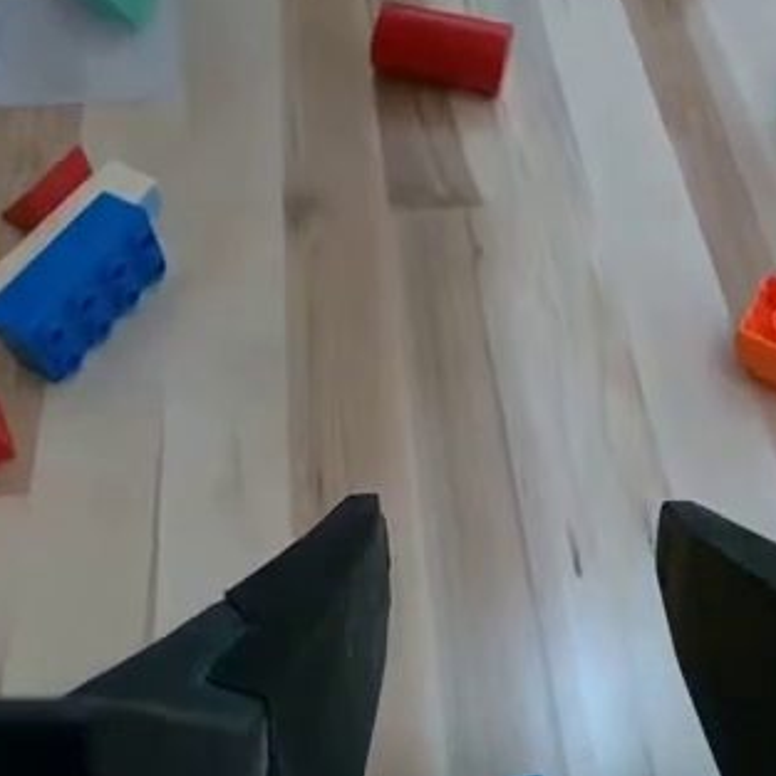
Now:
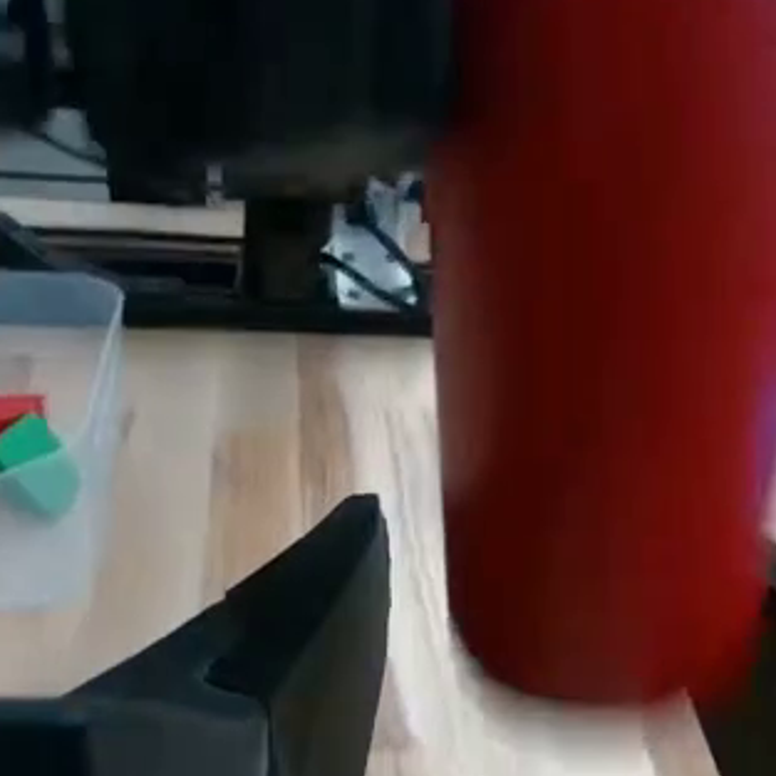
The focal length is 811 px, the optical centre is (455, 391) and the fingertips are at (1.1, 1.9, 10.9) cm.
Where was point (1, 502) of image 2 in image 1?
[86, 4]
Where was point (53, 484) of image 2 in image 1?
out of view
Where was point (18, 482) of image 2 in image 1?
out of view
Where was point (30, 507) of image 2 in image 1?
[115, 13]
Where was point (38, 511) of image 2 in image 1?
[123, 19]
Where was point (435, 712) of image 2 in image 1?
[499, 172]
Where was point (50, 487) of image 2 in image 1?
out of view
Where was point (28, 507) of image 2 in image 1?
[113, 13]
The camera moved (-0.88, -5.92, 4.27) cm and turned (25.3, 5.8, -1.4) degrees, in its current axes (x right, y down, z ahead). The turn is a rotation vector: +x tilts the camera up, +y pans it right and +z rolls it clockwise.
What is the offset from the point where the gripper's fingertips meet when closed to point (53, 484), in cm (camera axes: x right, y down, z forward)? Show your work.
Match in image 1: out of view, so can't triangulate
Depth ≈ 31.4 cm
Right of the camera = (x - centre x) × depth / focal length = (53 - 455) × 31.4 / 811 = -15.6 cm
Down from the camera = (y - centre y) × depth / focal length = (484 - 391) × 31.4 / 811 = 3.6 cm
Offset = (right, down, depth) - fingertips = (-15.6, 3.6, 31.4) - (1.1, 1.9, 10.9) = (-16.7, 1.7, 20.5) cm
Is that point where the fingertips would close? no
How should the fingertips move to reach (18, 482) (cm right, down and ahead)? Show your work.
Match in image 1: out of view, so can't triangulate
Depth ≈ 29.8 cm
Right of the camera ≈ -16.2 cm
Down from the camera ≈ 3.4 cm
Offset = (right, down, depth) - fingertips = (-16.2, 3.4, 29.8) - (1.1, 1.9, 10.9) = (-17.3, 1.5, 18.9) cm
Is that point where the fingertips would close? no
